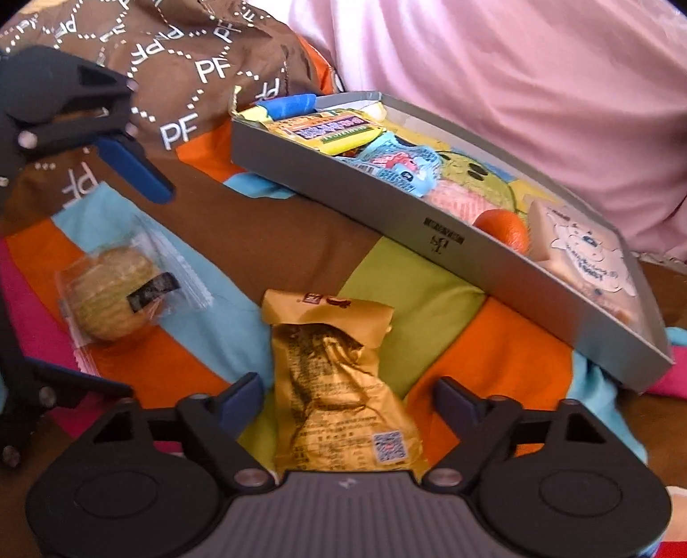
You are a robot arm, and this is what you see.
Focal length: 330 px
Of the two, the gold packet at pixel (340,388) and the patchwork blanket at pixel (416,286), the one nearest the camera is the gold packet.
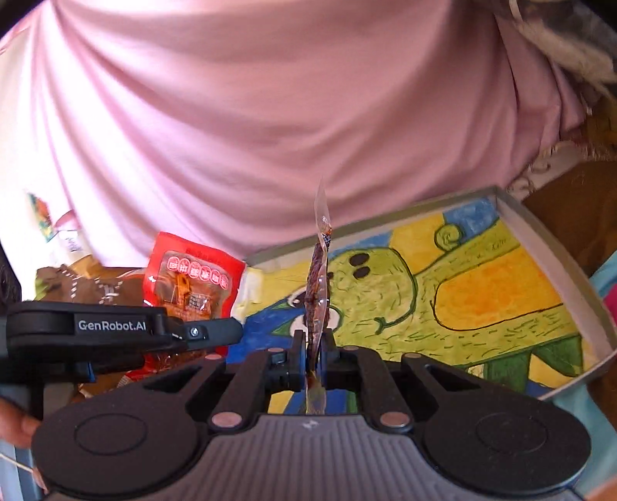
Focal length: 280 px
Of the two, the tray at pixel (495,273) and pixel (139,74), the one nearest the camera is the tray at pixel (495,273).
